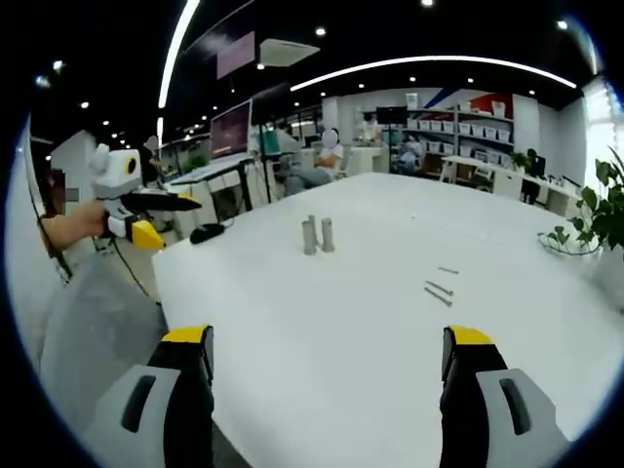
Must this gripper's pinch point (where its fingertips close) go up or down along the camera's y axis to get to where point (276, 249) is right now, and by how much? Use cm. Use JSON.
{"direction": "up", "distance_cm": 3.9}

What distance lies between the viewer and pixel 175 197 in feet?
0.89

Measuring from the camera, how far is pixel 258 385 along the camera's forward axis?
0.553 feet

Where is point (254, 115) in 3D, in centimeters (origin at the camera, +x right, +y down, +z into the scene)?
(-67.1, -122.5, 172.6)

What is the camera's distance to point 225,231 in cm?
54.7

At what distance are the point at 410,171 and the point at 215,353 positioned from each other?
4490mm

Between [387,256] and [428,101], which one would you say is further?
[428,101]

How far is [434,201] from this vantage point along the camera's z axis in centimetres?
65.4

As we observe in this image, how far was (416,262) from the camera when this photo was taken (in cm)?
34.4

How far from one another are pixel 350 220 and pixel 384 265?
213 mm

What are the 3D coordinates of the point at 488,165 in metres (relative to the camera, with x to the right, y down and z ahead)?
(2.550, -1.118, 2.252)

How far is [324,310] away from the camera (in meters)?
0.27

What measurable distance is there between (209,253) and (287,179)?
2.16 m

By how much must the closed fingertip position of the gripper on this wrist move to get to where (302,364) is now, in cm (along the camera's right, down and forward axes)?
(-2.5, 7.5, 6.9)

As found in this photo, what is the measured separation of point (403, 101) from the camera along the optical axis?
14.169ft

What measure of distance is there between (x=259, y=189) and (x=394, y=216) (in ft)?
6.19

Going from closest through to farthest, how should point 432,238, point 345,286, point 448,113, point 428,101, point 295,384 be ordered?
point 295,384 < point 345,286 < point 432,238 < point 448,113 < point 428,101

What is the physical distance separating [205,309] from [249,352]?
0.390 ft

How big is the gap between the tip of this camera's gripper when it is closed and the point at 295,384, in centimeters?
10.3

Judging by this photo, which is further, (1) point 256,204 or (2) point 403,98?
(2) point 403,98

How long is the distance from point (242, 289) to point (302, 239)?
0.622ft

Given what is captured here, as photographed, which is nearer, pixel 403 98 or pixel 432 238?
pixel 432 238

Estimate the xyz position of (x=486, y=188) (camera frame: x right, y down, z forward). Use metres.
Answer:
(3.377, -1.024, 3.193)

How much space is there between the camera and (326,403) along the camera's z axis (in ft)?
0.49

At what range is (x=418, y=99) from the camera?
422.3 cm

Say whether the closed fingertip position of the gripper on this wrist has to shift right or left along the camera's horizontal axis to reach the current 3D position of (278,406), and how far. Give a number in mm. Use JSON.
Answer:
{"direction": "left", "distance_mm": 46}

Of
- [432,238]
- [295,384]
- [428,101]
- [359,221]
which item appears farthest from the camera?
[428,101]
